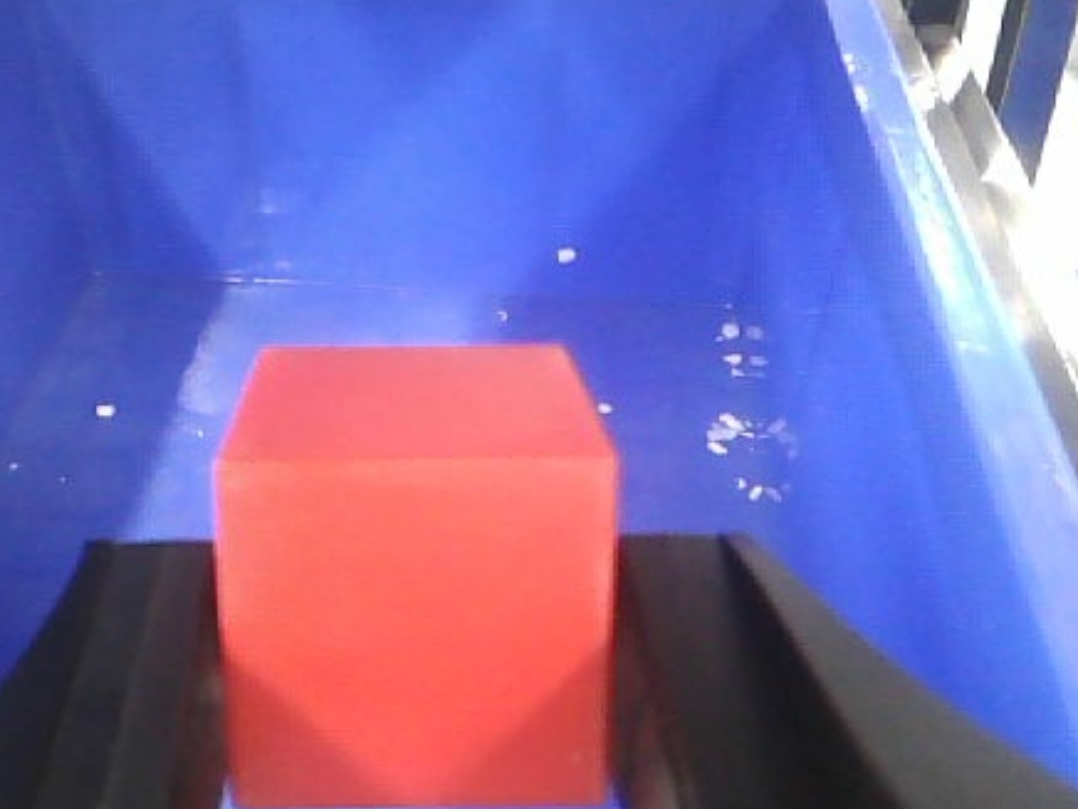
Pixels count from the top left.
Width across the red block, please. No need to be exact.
3 centimetres wide.
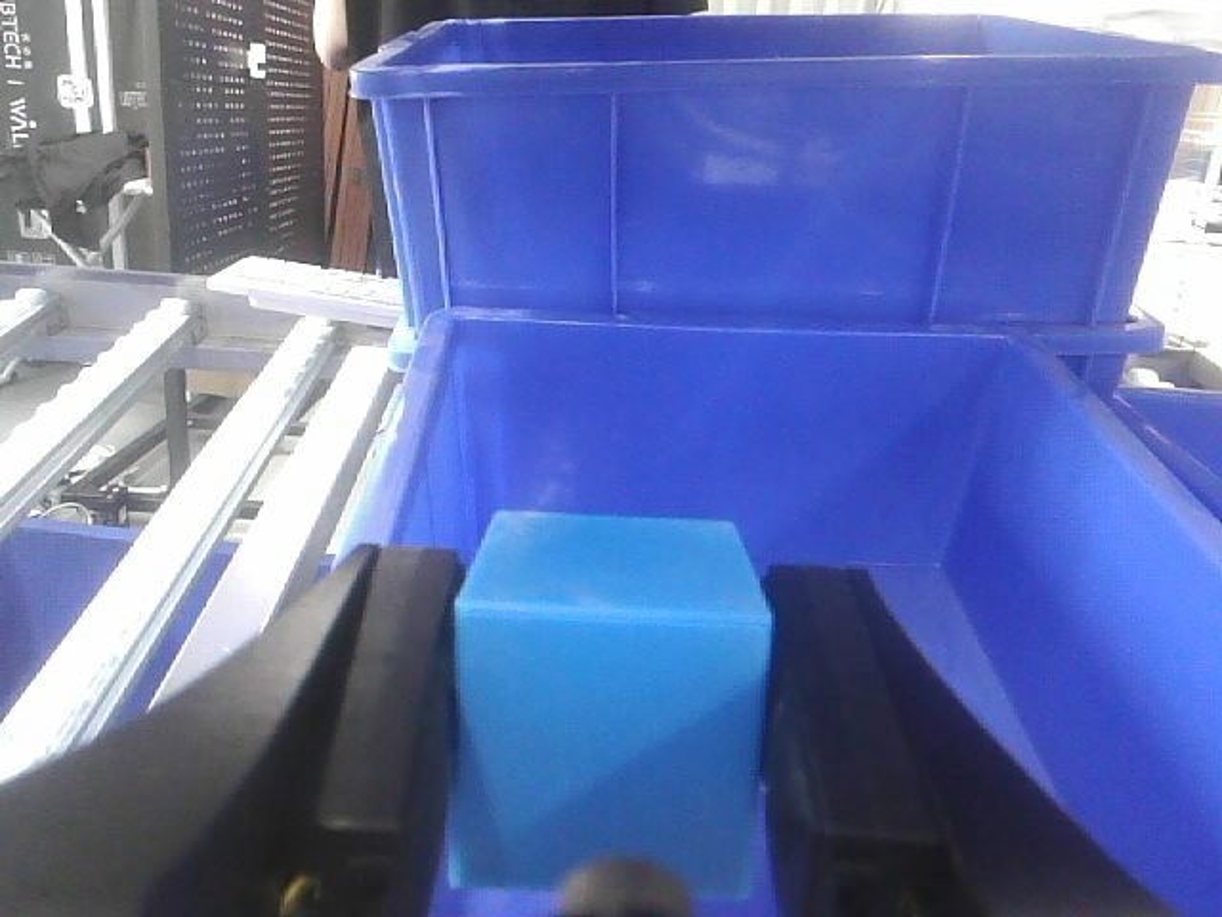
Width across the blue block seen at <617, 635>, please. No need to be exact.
3 centimetres wide.
